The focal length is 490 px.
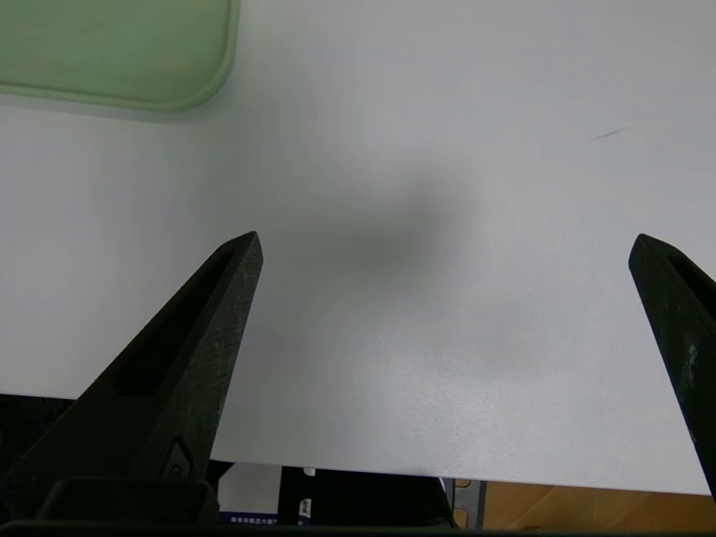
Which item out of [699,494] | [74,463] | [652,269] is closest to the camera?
[74,463]

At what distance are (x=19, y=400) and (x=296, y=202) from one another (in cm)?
18.3

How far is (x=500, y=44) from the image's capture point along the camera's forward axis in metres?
0.246

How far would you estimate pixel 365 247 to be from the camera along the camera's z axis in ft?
0.804

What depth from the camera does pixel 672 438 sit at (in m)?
0.240

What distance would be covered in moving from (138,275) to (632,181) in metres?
0.256

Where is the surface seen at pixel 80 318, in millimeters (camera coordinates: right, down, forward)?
(-134, 24, 247)

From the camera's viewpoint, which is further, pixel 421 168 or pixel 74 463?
pixel 421 168

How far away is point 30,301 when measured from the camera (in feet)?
0.813

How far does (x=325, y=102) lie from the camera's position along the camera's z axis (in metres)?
0.247

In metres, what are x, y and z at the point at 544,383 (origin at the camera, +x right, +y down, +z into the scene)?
(0.097, 0.060, 0.242)

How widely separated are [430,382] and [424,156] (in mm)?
115

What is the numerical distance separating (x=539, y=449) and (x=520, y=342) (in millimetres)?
56

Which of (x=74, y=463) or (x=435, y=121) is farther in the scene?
(x=435, y=121)

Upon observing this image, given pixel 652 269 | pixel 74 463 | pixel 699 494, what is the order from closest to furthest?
pixel 74 463 → pixel 652 269 → pixel 699 494

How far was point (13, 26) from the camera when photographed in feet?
0.816

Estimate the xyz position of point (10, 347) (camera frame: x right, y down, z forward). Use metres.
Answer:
(-0.167, 0.038, 0.248)

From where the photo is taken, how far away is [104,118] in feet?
0.815

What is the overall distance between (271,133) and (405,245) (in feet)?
0.287

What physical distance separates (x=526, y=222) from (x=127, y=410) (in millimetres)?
214

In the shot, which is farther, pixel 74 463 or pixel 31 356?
pixel 31 356

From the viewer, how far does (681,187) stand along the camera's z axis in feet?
0.794

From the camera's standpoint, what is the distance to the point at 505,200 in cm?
24.4
